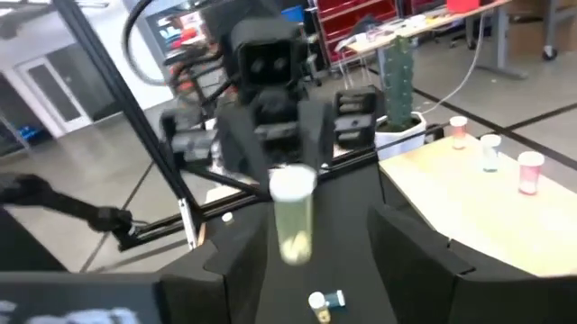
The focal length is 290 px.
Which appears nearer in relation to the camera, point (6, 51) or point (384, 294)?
point (384, 294)

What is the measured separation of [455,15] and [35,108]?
612.4cm

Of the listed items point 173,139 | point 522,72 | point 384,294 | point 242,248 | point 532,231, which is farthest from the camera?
point 522,72

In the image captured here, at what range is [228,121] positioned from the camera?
0.733 ft

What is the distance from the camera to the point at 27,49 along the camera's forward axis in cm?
453.8

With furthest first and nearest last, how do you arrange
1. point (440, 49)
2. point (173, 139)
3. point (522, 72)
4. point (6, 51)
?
point (6, 51) > point (440, 49) > point (522, 72) > point (173, 139)

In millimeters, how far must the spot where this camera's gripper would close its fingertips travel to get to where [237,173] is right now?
145

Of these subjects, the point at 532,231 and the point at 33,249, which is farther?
the point at 33,249

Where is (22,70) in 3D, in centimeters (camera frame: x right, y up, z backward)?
(-427.2, 149.2, -461.4)

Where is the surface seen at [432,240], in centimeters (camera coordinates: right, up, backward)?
(3.6, -1.9, -7.2)

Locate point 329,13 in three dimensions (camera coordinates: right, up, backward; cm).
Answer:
(57.0, 215.6, -413.6)

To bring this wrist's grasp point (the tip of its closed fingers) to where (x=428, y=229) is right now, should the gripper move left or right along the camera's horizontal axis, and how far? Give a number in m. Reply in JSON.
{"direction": "right", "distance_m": 0.028}

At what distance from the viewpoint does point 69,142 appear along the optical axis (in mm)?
5175

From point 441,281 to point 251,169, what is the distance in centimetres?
16.1

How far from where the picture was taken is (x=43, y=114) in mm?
4872

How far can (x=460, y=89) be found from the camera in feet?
9.572

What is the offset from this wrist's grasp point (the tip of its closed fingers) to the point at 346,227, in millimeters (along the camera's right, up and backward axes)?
(128, -136, -598)

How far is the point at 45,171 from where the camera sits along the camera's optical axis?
4.887m

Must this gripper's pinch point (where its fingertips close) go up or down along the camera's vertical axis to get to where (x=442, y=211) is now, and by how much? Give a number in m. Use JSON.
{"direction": "down", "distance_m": 0.058}

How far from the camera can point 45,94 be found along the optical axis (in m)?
4.829

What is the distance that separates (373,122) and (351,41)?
2.840m

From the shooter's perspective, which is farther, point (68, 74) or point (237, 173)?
point (68, 74)

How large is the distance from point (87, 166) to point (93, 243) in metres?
2.369

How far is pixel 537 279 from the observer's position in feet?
0.134

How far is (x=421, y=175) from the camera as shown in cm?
55.4

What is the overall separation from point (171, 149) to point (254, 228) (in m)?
0.182

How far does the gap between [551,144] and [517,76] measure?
3.891 ft
